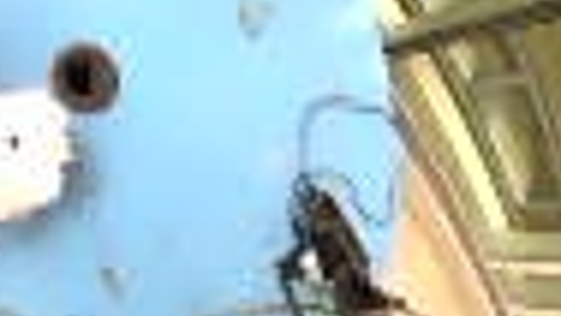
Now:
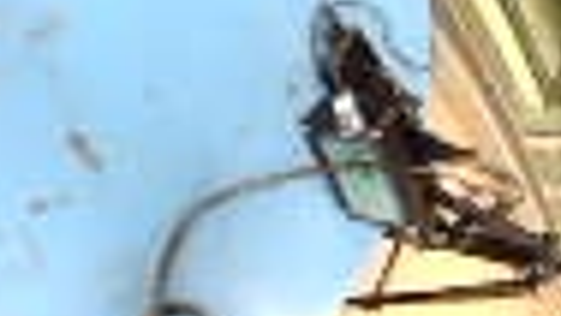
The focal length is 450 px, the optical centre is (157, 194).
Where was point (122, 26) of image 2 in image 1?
[149, 187]
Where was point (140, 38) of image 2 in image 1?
[161, 197]
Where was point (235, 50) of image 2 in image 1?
[232, 208]
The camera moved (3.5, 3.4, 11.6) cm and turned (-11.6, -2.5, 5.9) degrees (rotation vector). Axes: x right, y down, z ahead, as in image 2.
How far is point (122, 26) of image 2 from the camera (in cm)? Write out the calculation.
In image 1: (149, 187)
Lens distortion: too large to triangulate
Depth by eye ≈ 35.9 cm
